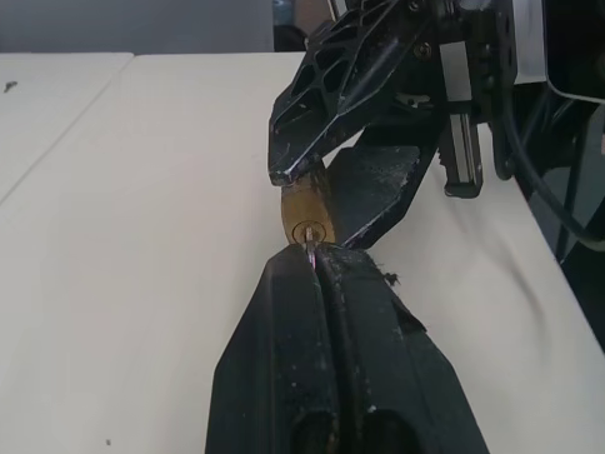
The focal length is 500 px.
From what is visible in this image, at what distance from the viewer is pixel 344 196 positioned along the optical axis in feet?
0.482

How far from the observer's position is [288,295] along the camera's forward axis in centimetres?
7.4

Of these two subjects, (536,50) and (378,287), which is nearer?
(378,287)

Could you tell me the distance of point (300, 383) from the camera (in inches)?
2.39

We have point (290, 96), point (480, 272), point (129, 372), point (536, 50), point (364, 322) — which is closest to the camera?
point (364, 322)

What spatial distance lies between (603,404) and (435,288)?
3.74 inches

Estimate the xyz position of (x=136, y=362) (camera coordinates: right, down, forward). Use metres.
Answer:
(-0.085, 0.070, 0.248)

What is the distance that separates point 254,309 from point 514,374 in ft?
0.701

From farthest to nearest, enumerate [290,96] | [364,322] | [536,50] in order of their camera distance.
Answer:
[536,50]
[290,96]
[364,322]

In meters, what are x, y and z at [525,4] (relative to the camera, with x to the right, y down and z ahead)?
(0.067, -0.068, 0.150)

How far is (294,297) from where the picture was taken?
74mm

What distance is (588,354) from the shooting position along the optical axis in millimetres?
257

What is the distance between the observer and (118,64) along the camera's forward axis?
1.985 feet

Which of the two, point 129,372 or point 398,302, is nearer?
point 398,302

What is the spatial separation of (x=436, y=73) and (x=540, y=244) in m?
0.207

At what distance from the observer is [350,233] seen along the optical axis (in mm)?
134

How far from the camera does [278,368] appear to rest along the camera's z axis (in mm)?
62

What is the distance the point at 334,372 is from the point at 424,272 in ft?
0.806

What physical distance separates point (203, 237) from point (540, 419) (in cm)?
21.5

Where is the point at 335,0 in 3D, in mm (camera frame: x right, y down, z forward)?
(12, -79, 170)

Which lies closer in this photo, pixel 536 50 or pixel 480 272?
pixel 536 50

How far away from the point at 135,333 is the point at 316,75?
0.188 meters

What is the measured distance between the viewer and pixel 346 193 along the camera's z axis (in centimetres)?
14.8
